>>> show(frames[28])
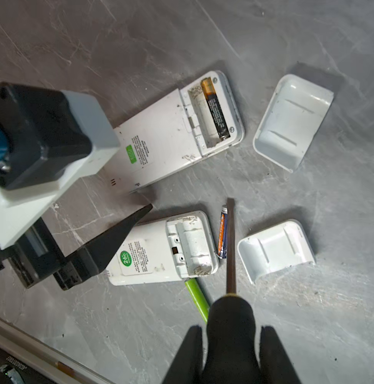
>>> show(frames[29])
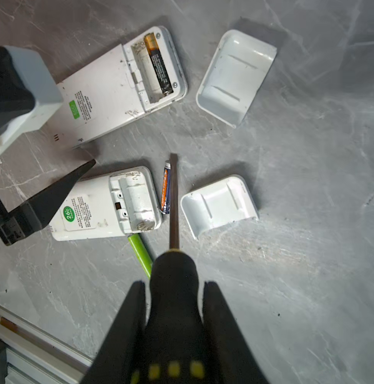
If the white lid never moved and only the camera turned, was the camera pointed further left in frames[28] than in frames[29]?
yes
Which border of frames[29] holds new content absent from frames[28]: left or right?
right
